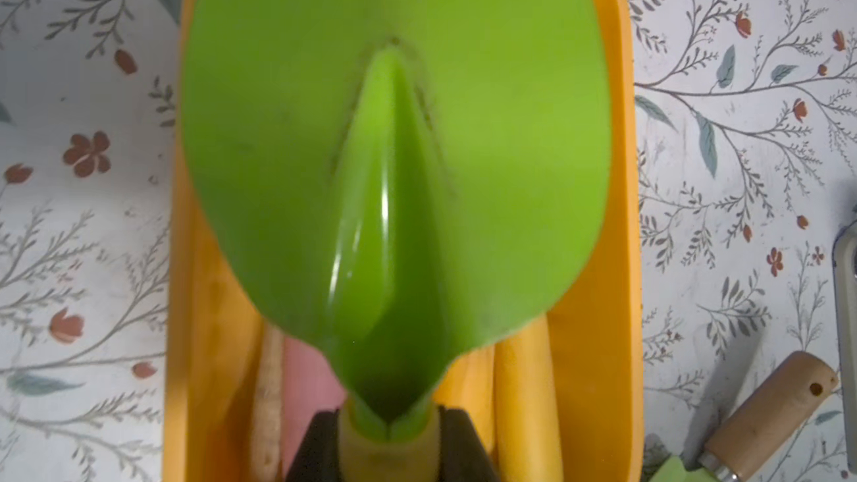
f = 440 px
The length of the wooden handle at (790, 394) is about 7.8 centimeters.
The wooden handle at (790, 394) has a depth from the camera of 24.5 centimeters.
